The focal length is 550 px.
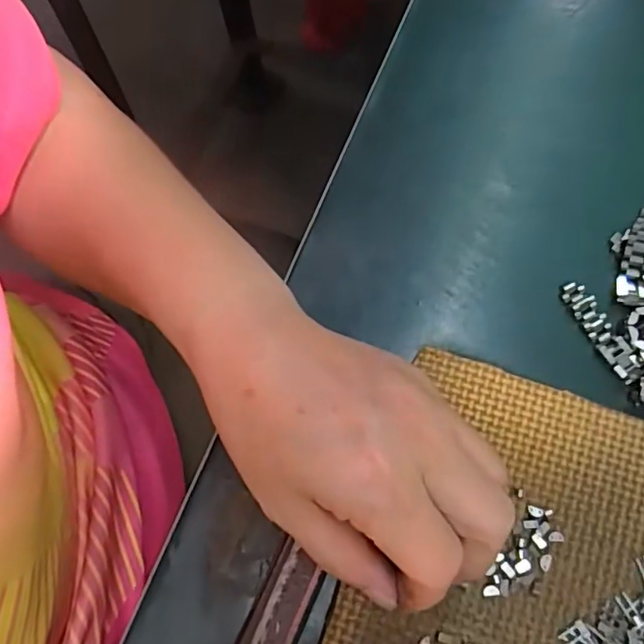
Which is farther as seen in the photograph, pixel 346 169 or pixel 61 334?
pixel 61 334

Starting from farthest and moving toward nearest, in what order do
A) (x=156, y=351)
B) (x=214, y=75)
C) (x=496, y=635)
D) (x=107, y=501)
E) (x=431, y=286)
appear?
(x=214, y=75) > (x=156, y=351) > (x=107, y=501) > (x=431, y=286) > (x=496, y=635)

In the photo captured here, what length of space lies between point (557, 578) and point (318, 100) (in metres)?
1.09

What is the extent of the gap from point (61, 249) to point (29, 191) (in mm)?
32

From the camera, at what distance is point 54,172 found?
27.4cm

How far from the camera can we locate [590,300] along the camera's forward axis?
0.27 meters

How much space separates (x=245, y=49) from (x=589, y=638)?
1143mm

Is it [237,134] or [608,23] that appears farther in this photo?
[237,134]

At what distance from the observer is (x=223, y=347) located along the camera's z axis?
0.678ft

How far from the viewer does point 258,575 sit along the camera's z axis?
244 mm

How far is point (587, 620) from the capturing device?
0.23 meters

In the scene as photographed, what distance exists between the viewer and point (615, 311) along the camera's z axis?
0.26 meters

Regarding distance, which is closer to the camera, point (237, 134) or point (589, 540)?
point (589, 540)

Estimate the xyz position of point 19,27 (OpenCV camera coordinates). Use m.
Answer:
(-0.139, -0.136, 0.249)

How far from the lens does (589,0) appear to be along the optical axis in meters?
0.31

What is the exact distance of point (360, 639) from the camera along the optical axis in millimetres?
232

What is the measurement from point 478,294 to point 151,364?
10.02 inches

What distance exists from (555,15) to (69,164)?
0.29 m

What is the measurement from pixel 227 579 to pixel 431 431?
11.7 centimetres

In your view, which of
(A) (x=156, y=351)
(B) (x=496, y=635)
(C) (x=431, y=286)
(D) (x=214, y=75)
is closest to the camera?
(B) (x=496, y=635)

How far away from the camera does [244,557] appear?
24.7cm

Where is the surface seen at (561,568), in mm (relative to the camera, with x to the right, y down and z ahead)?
(100, 102, 234)

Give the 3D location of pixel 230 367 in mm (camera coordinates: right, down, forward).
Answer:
(-33, 16, 204)
